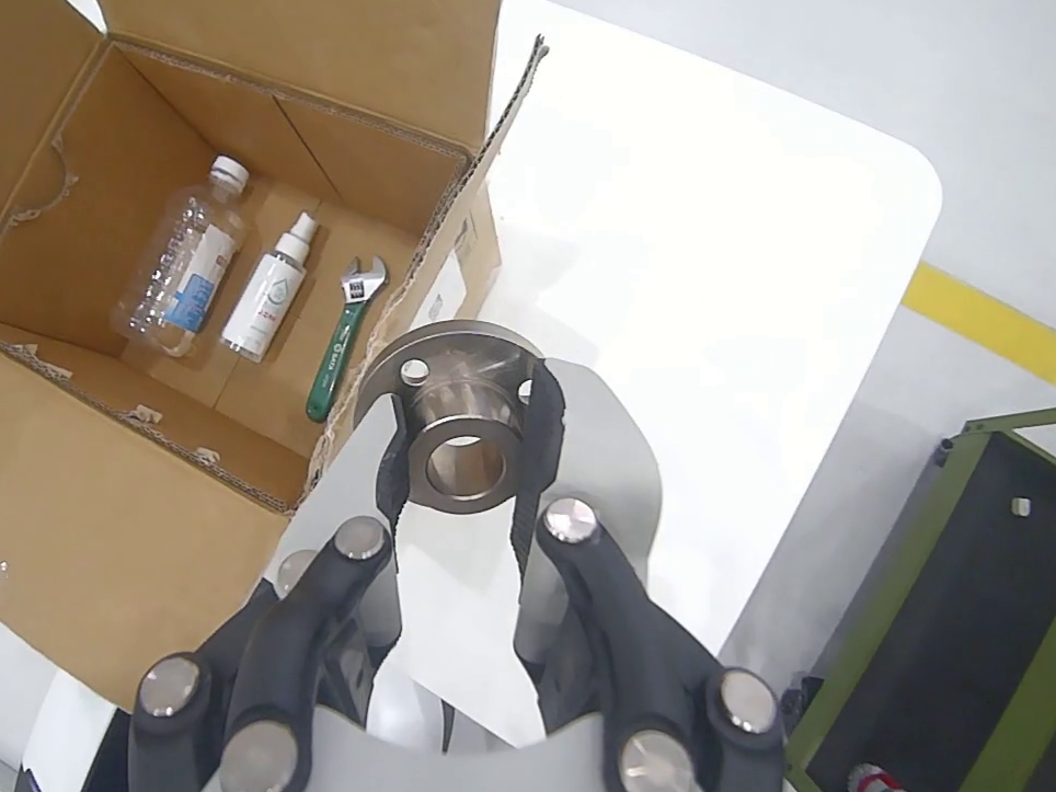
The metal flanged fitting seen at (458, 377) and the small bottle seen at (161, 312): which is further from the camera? small bottle
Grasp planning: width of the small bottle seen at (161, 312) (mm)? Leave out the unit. 64
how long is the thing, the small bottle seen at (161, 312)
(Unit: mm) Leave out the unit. 178
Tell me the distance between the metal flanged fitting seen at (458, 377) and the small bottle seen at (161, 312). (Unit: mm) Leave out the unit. 406
